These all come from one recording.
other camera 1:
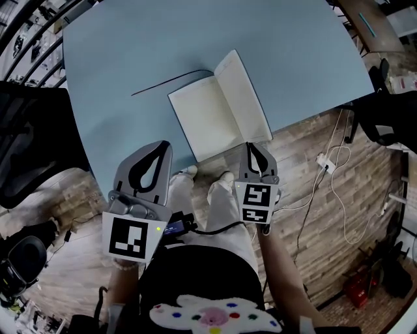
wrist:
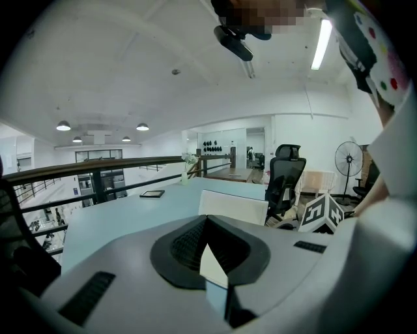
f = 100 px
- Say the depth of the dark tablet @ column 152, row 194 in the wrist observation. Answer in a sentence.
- In camera coordinates, the dark tablet @ column 152, row 194 in the wrist observation has a depth of 0.64 meters.
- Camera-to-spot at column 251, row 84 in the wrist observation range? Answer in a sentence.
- From where the picture was taken, the spot at column 251, row 84 in the wrist observation is about 2.32 meters away.
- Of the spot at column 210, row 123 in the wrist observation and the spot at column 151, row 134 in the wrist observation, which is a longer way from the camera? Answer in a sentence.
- Given the spot at column 210, row 123 in the wrist observation and the spot at column 151, row 134 in the wrist observation, the farther one from the lens is the spot at column 151, row 134 in the wrist observation.
